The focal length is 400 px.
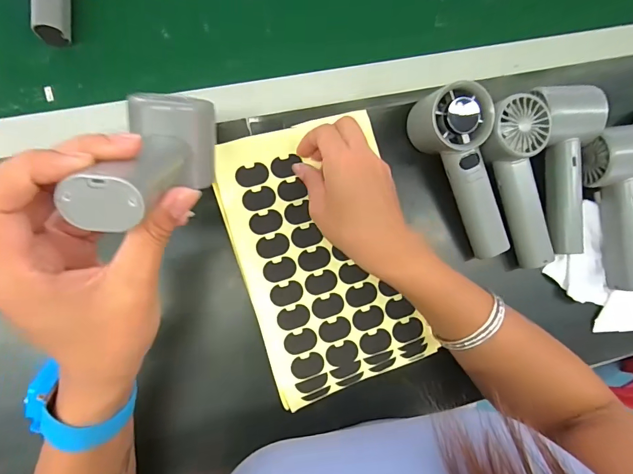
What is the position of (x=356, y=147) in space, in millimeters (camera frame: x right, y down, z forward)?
(31, -70, 310)

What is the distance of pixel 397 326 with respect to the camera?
1.190ft

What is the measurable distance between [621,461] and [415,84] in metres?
0.330

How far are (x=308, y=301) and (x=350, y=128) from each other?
0.505 ft

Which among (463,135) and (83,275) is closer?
(83,275)

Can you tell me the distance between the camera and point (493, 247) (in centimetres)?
36.6

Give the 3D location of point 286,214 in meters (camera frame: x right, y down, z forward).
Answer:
(-0.027, -0.020, 0.356)

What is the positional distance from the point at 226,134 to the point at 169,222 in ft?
0.602

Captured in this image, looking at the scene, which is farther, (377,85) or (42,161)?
(377,85)

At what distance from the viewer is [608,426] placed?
0.894 ft

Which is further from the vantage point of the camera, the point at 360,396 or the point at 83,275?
the point at 360,396

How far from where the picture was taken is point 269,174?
1.169 feet

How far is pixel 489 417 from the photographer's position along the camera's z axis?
0.205 metres

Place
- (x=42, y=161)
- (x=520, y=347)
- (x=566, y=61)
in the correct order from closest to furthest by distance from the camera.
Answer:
1. (x=42, y=161)
2. (x=520, y=347)
3. (x=566, y=61)

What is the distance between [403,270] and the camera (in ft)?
0.985

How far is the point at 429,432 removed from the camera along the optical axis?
21.6 cm

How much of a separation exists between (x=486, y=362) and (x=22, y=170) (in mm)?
336

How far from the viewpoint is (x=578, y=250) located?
14.49 inches

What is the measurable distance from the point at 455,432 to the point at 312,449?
0.264ft

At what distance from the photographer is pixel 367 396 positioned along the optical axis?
36.5 centimetres

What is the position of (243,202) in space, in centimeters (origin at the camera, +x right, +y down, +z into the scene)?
(-6.5, -3.1, 35.0)

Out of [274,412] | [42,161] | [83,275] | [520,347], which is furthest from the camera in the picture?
[274,412]

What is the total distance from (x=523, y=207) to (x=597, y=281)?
120 millimetres
